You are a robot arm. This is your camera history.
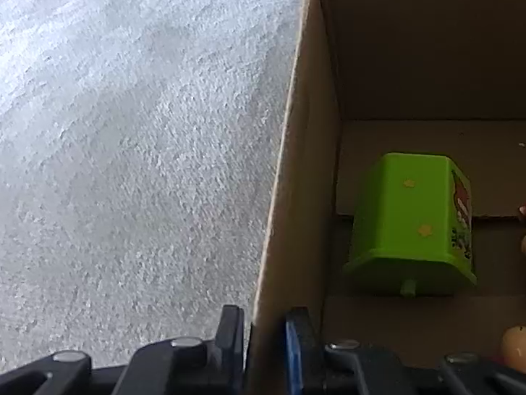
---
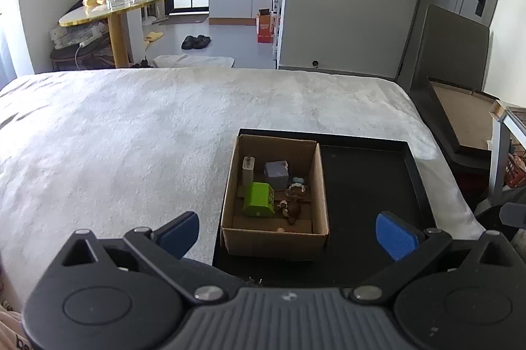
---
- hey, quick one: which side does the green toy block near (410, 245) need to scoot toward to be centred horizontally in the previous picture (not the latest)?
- Left
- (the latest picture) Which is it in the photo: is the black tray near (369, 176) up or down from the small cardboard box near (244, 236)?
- Up
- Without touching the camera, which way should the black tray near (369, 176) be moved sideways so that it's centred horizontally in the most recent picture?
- Left
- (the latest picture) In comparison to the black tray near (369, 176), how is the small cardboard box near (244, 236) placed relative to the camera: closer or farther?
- Closer
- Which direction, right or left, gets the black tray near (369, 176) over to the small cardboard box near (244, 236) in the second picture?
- Left
